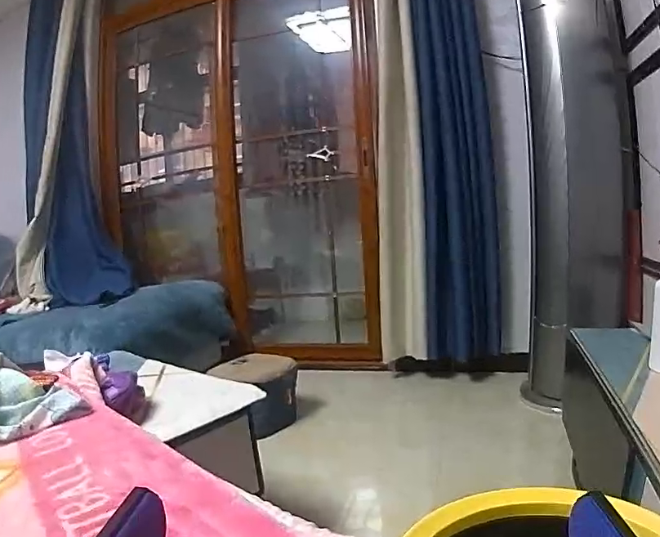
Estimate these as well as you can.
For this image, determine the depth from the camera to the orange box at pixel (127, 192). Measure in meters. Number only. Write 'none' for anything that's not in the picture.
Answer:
none
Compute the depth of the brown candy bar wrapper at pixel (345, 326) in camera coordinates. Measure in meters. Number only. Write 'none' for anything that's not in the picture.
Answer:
none
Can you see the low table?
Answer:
yes
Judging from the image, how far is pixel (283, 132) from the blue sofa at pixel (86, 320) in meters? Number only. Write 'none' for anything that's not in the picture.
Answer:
1.40
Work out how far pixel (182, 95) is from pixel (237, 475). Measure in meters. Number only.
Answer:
2.36
